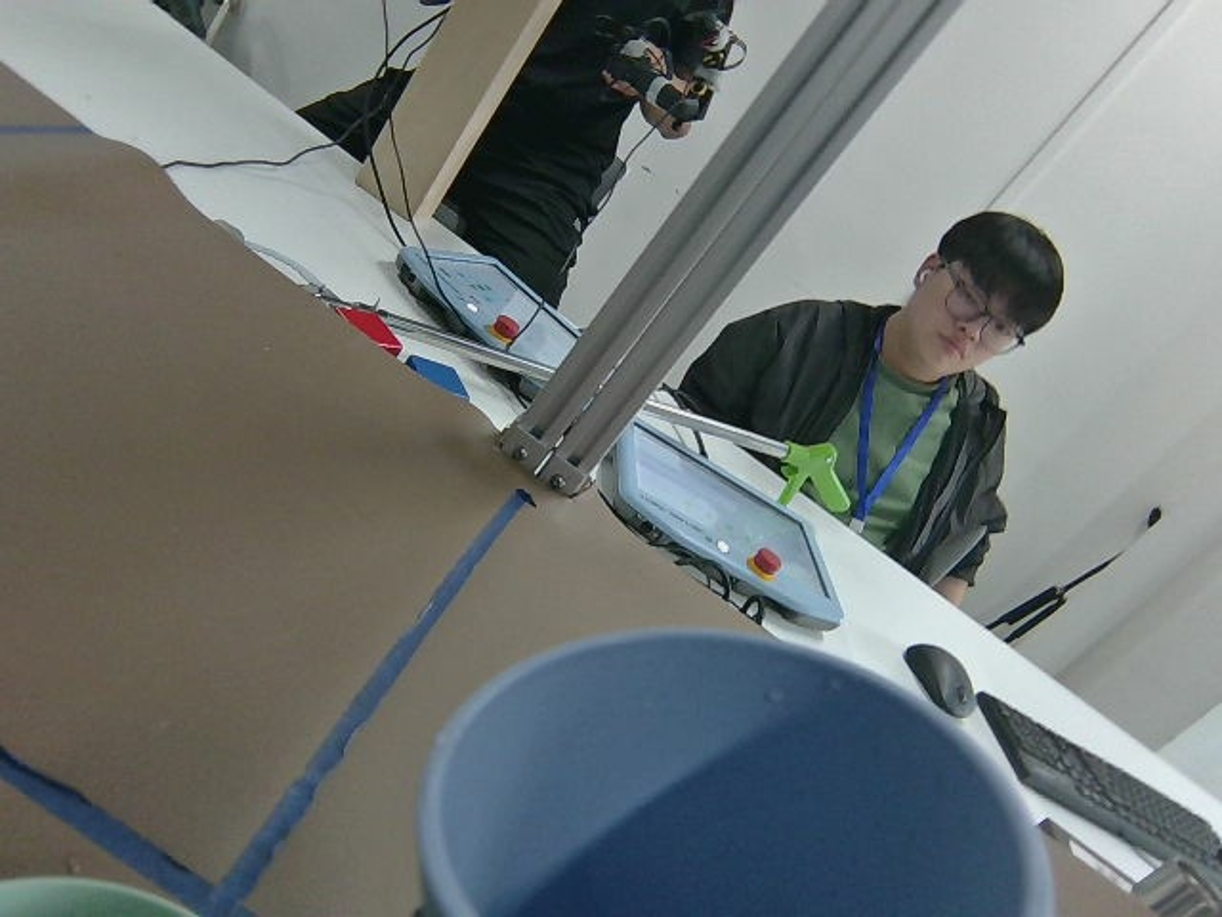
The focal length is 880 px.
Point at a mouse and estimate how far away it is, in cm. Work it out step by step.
Pixel: (936, 667)
Opposite edges: (922, 645), (967, 713)
Apparent size = √((967 - 922)² + (713 - 645)²) = 82 px
True size ≈ 9.0 cm
Distance = focal length · true size / apparent size = 880 · 9.0 / 82 = 96.6 cm
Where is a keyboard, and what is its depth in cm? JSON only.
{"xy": [1058, 768], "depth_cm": 103.2}
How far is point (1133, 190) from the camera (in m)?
2.23
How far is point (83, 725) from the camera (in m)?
0.29
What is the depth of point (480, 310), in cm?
103.4
